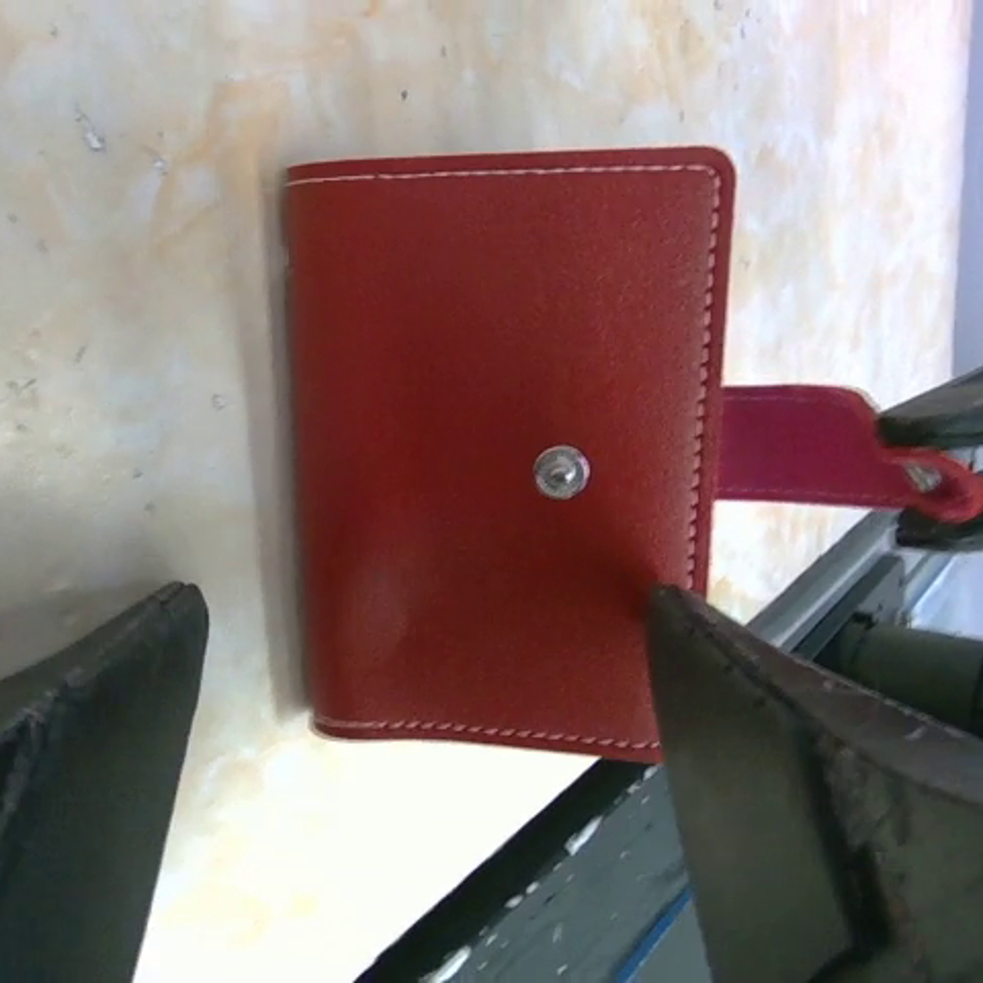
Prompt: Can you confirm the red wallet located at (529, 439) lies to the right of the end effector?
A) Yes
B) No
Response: A)

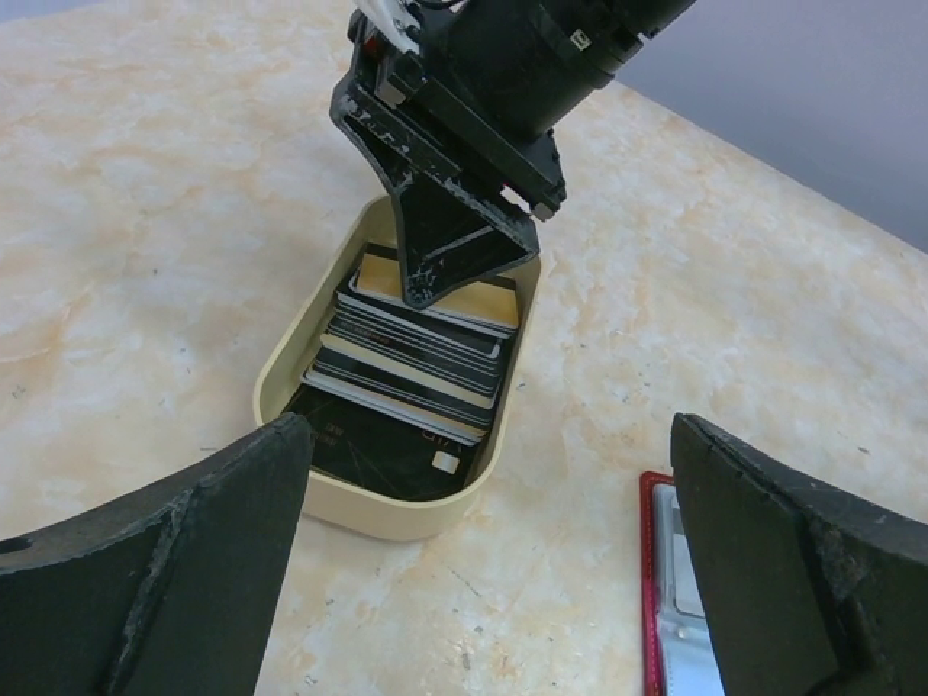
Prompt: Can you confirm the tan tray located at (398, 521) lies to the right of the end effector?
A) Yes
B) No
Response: B)

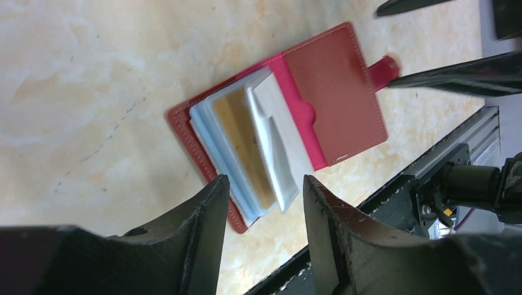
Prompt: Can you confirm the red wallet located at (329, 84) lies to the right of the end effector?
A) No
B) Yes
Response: B)

